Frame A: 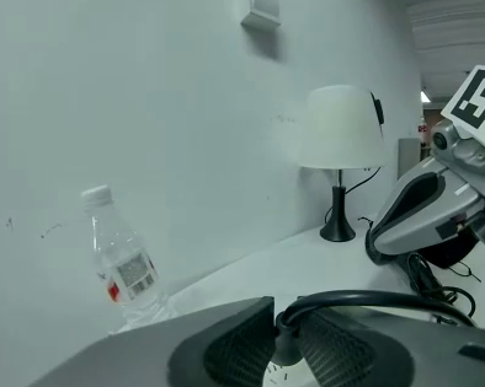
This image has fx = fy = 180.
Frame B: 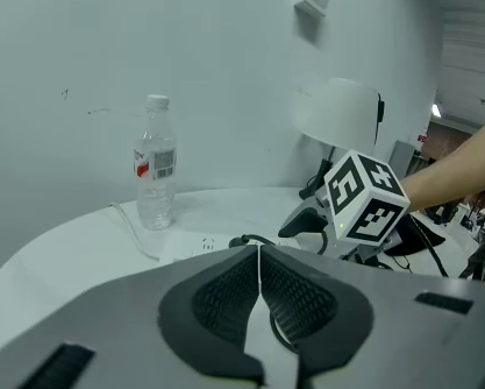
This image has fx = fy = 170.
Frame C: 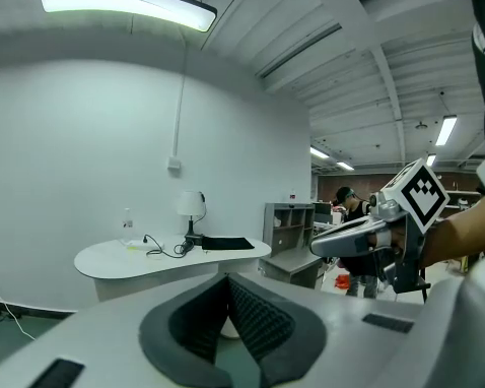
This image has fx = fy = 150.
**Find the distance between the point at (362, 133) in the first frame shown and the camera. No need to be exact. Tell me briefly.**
12in or so.

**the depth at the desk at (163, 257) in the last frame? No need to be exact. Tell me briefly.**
Approximately 28in.

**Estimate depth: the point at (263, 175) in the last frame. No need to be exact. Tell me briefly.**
The camera is 66in from the point at (263, 175) in the last frame.

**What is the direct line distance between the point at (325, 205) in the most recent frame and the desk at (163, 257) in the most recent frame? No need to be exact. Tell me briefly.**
approx 159in

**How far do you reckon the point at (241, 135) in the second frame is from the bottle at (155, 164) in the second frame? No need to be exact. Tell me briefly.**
Close to 10in.

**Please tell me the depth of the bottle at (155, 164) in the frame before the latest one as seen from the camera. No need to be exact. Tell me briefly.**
About 10in from the camera.

